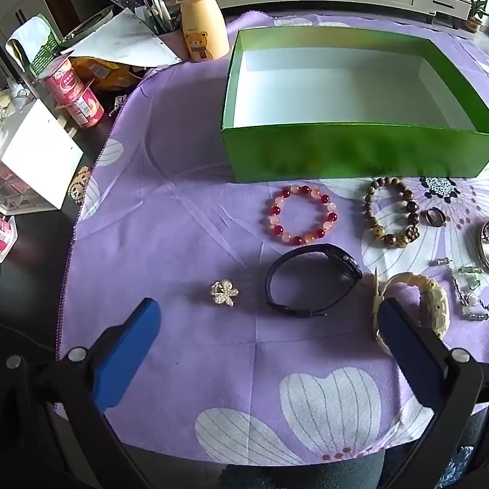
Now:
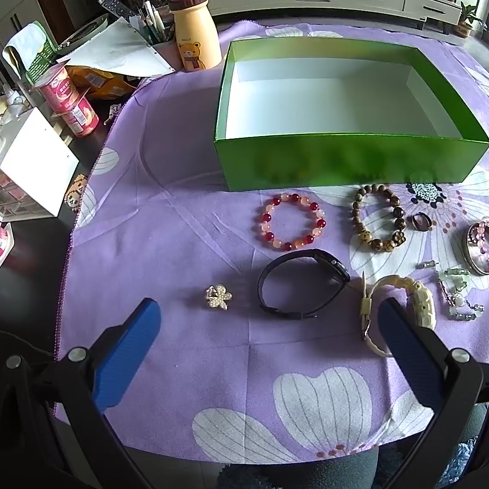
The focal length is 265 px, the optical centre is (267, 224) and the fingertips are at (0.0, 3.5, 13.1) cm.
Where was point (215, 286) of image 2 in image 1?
[221, 281]
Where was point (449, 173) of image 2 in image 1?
[462, 168]
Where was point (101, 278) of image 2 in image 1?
[104, 273]
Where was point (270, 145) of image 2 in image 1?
[278, 134]
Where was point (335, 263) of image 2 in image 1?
[347, 259]
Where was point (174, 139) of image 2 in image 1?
[180, 130]
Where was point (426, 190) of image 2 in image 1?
[439, 185]
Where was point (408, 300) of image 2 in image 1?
[421, 299]
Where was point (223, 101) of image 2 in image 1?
[231, 90]
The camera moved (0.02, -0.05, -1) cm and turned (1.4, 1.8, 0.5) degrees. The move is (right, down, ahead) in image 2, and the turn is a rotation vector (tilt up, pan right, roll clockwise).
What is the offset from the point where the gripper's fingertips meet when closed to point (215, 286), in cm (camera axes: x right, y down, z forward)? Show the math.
Same point in image 1: (221, 281)
Lens distortion: small
Without the rotation = (221, 281) rotated by (-1.4, -1.8, -0.5) degrees = (213, 289)
Disparity in y = 289 - 286 = 3 px, too small to triangulate
Depth by eye ≈ 22.2 cm
Right of the camera ≈ -4.5 cm
Down from the camera ≈ 5.4 cm
From the fingertips = (right, down, depth) - fingertips = (-4.5, 5.4, 22.2) - (0.0, 3.5, 13.1) = (-4.5, 1.9, 9.1) cm
Between the fingers? no
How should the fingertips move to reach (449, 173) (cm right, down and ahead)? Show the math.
Same point in image 1: (462, 168)
Lens distortion: too large to triangulate
Depth by eye ≈ 23.7 cm
Right of the camera ≈ 20.0 cm
Down from the camera ≈ -5.6 cm
From the fingertips = (right, down, depth) - fingertips = (20.0, -5.6, 23.7) - (0.0, 3.5, 13.1) = (20.0, -9.1, 10.6) cm
Between the fingers? no
